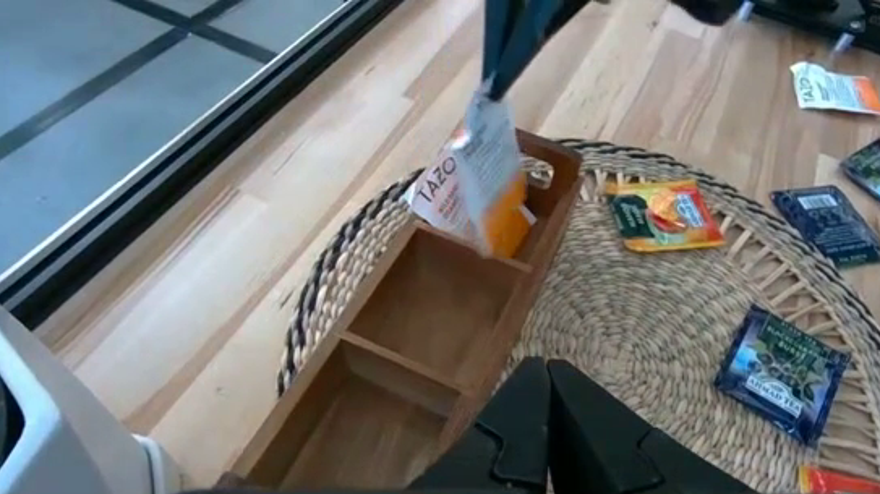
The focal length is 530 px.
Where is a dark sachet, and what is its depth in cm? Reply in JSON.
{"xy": [781, 371], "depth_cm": 30.9}
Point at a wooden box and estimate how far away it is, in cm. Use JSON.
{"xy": [389, 394], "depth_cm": 27.2}
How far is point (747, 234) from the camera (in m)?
0.379
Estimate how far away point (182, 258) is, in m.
0.322
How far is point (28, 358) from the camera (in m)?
0.151
